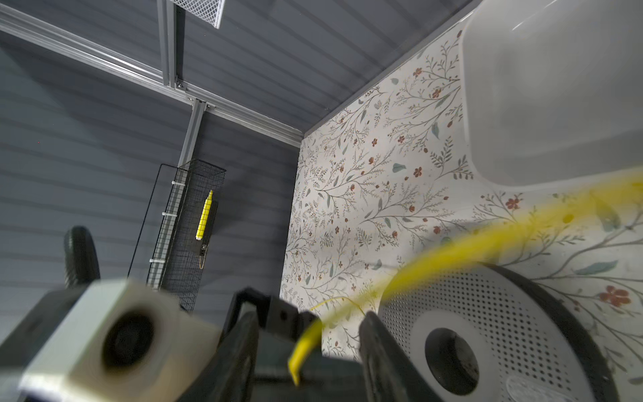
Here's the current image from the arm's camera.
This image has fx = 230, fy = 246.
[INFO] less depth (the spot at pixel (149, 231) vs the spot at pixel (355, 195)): The spot at pixel (355, 195).
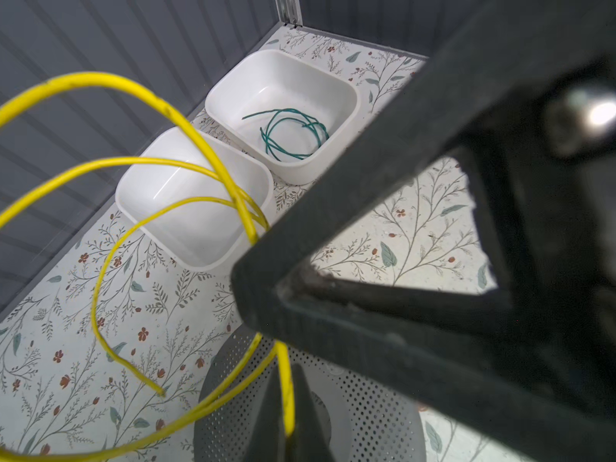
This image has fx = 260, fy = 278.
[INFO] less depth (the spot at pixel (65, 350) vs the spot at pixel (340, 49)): The spot at pixel (65, 350).
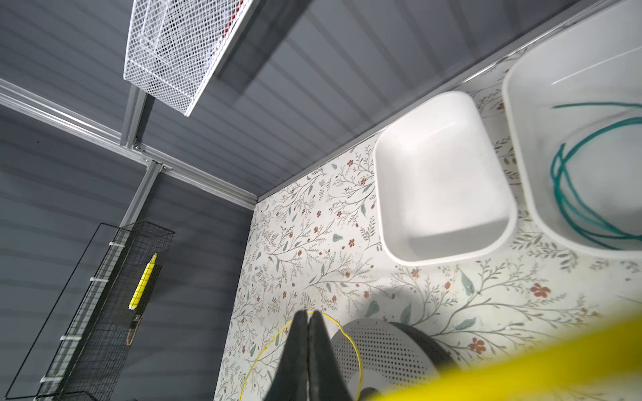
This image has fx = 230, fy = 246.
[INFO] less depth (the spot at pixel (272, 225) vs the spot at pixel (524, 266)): The spot at pixel (524, 266).
